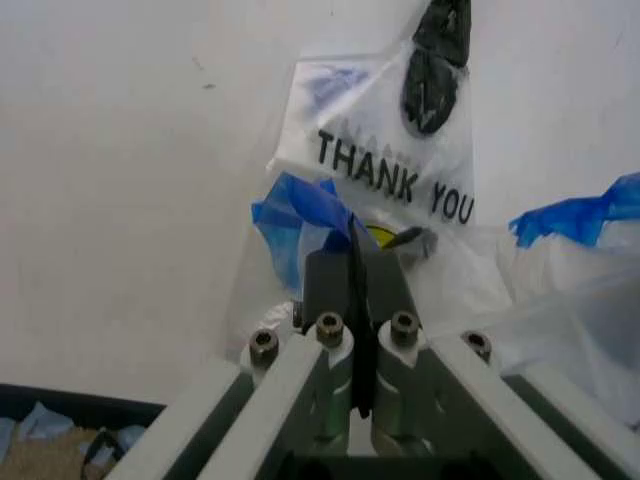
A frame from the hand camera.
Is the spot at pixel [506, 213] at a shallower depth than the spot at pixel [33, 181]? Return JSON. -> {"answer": false}
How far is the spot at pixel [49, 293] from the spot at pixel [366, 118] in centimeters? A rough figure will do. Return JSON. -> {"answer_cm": 43}
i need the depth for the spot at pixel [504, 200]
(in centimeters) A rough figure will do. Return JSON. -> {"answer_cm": 51}
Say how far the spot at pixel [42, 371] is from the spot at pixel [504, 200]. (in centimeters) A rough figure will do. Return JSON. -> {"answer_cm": 70}
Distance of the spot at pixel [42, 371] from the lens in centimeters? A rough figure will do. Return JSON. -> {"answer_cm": 45}
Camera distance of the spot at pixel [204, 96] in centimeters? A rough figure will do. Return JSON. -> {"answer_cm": 36}
